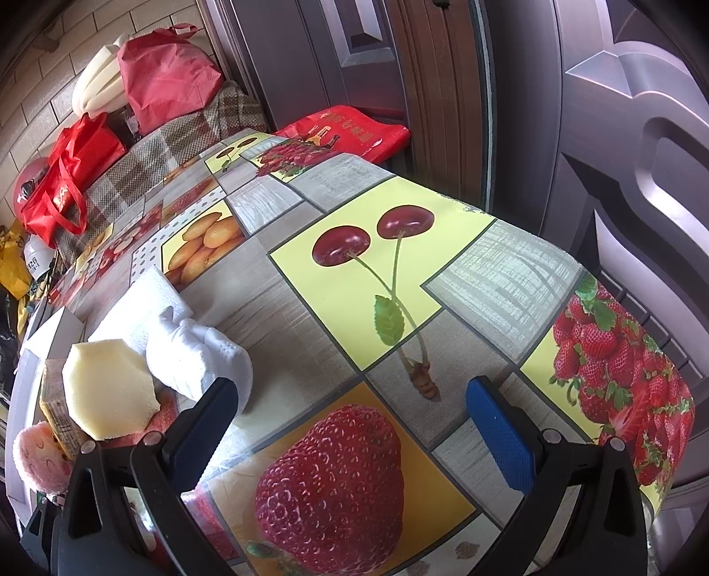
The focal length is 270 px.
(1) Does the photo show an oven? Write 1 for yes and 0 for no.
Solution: 0
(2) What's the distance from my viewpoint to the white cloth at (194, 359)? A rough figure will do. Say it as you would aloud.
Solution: Eleven centimetres.
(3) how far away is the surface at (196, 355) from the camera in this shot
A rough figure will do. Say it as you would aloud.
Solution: Eleven centimetres.
